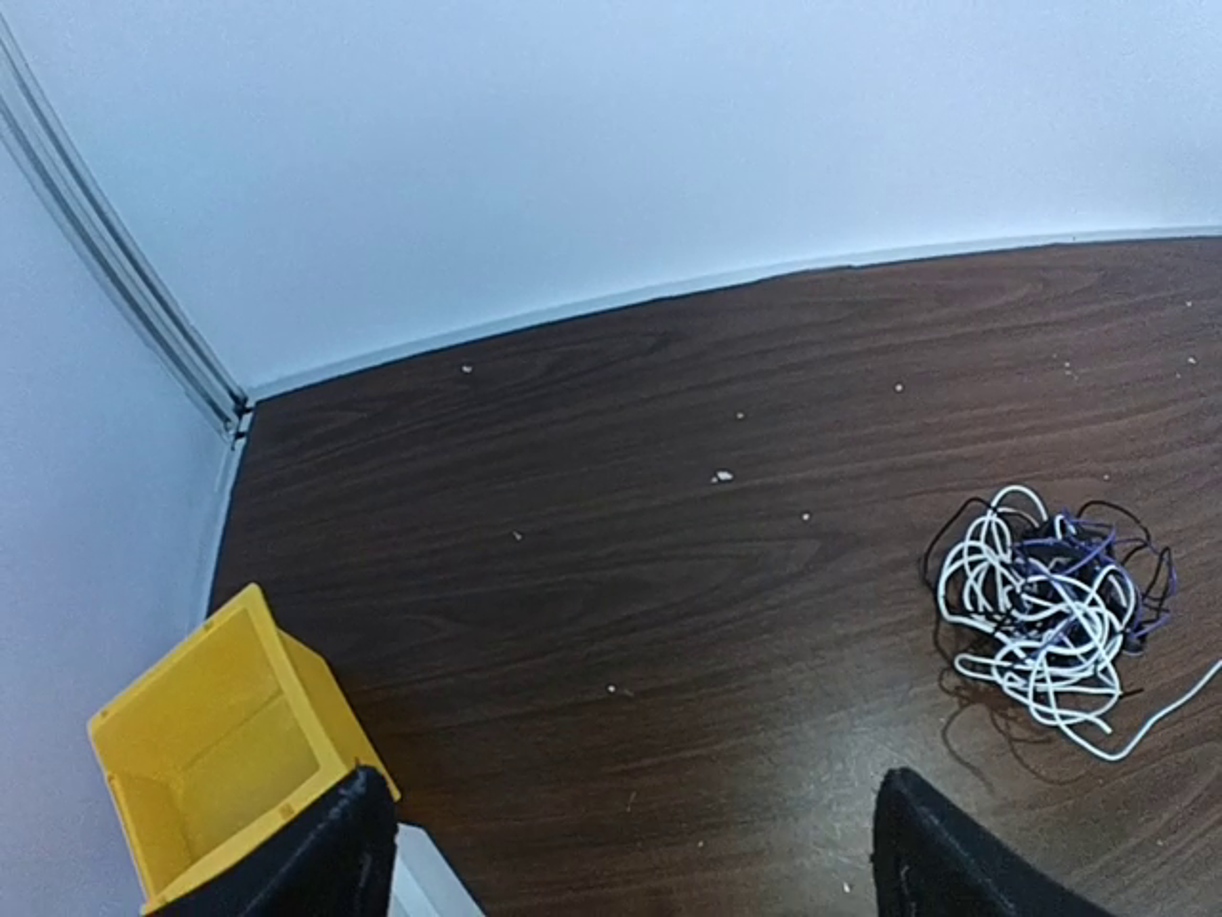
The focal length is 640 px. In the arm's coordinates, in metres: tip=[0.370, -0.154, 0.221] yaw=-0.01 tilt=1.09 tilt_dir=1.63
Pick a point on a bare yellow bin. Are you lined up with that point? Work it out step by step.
Bare yellow bin: at (239, 726)
Going straight down, the gripper lands at: (692, 869)
Offset right in the picture ~ -0.267 m
Offset up in the picture ~ 0.060 m
Picture right, in the arm's axes = (cos(yaw), sin(yaw)) = (cos(-0.01), sin(-0.01)) = (1.000, -0.010)
Picture up, in the arm's axes = (-sin(yaw), cos(yaw)) = (0.010, 1.000)
Move = offset right * picture right + offset up * picture up = -0.267 * (1.000, -0.010) + 0.060 * (0.010, 1.000) = (-0.266, 0.063) m
Goal = tip + move = (0.370, -0.154) + (-0.266, 0.063) = (0.104, -0.091) m
Length of the move = sqrt((-0.266)**2 + 0.063**2) = 0.273 m
Lined up (within 0.02 m)? 0.273 >= 0.02, so no
